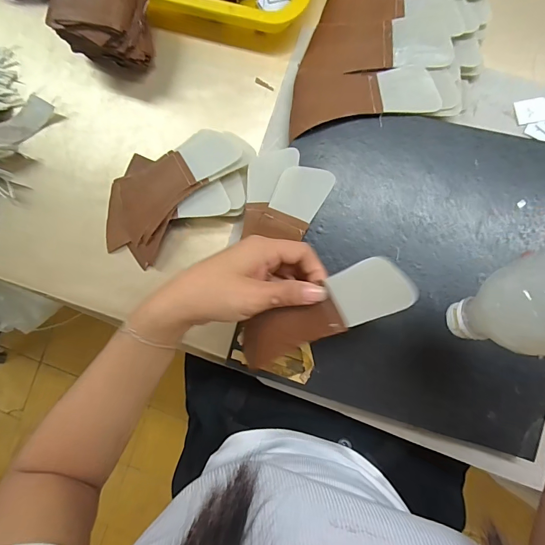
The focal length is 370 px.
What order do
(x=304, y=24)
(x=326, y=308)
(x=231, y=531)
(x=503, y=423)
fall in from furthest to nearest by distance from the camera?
(x=304, y=24) > (x=503, y=423) > (x=326, y=308) > (x=231, y=531)

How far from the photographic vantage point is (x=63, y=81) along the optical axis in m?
0.454

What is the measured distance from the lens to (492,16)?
0.415 metres

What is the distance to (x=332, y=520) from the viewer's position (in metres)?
0.223

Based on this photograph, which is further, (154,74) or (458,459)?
(154,74)

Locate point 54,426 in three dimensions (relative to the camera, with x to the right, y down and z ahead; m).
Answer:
(-0.181, 0.127, 0.296)

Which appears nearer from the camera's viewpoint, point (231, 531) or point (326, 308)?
point (231, 531)

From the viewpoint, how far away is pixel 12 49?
0.468 metres

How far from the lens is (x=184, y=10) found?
0.413 metres

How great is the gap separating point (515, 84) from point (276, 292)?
0.357m

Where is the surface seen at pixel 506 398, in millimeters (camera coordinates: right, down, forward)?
(222, 121, 362)

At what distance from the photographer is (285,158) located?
395mm

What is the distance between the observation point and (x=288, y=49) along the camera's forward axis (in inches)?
17.18

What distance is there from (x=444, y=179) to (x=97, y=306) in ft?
1.347

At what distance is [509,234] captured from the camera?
0.376m

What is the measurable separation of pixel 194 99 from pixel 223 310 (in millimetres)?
300

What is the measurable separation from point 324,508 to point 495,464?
24.5 cm

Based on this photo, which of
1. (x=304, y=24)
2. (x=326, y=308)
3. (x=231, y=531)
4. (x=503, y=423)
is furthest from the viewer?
(x=304, y=24)

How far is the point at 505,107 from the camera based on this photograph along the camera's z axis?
1.339 feet

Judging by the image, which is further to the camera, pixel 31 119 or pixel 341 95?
pixel 31 119

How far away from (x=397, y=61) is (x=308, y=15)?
0.120m

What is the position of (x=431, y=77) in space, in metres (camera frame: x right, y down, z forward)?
(0.161, -0.198, 0.391)

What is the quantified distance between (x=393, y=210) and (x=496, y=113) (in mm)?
155
